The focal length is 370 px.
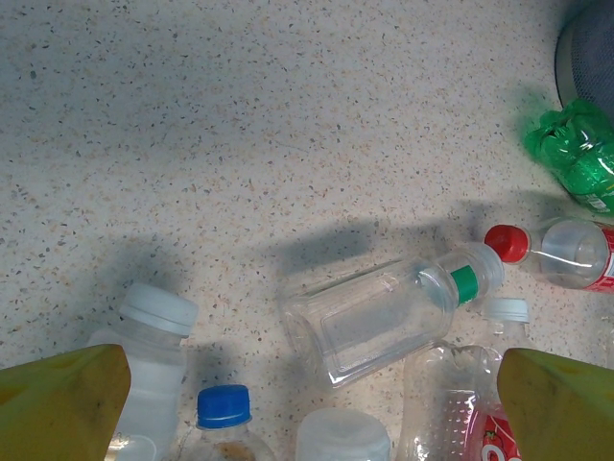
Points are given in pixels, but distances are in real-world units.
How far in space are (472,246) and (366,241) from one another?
81 mm

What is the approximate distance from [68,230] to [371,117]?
0.237 metres

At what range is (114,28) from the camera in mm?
255

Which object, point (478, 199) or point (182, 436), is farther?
point (478, 199)

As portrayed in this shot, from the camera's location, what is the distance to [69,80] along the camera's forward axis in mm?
241

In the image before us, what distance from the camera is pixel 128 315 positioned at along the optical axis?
19.1 cm

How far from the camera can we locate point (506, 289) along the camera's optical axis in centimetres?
33.1

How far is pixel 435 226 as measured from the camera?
31.6cm

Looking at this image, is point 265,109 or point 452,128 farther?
point 452,128

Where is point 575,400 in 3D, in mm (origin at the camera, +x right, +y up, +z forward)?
(49, -31, 68)

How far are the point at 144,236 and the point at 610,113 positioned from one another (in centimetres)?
42.5

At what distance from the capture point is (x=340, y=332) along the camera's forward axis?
0.218 m

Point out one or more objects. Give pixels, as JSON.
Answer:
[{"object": "clear bottle", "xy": [374, 322]}]

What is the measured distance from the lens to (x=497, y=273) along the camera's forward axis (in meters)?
0.272

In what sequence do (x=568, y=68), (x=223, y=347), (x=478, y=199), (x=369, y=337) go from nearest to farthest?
(x=369, y=337)
(x=223, y=347)
(x=478, y=199)
(x=568, y=68)

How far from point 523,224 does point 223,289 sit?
28.1 cm

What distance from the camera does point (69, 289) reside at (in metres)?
0.224

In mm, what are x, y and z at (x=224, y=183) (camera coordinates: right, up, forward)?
(-58, 32, 264)
